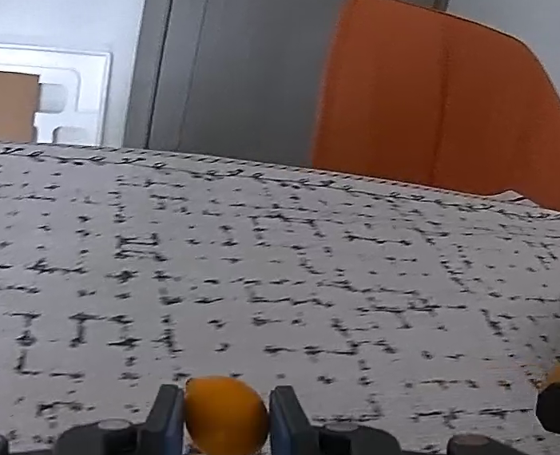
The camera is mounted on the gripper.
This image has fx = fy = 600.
As for the spot at <402, 35> and the spot at <157, 3>, the farther away is the spot at <157, 3>.
The distance of the spot at <96, 255> from the spot at <288, 304> is about 11 centimetres.
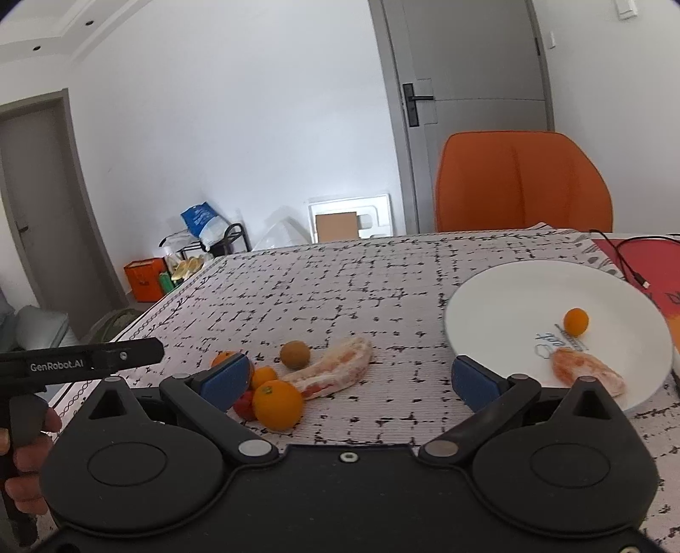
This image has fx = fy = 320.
As for the spot at <316, 521> and the spot at <217, 80>, the farther away is the spot at <217, 80>.
The distance of the spot at <464, 117> from the spot at <217, 80> is about 144 centimetres.
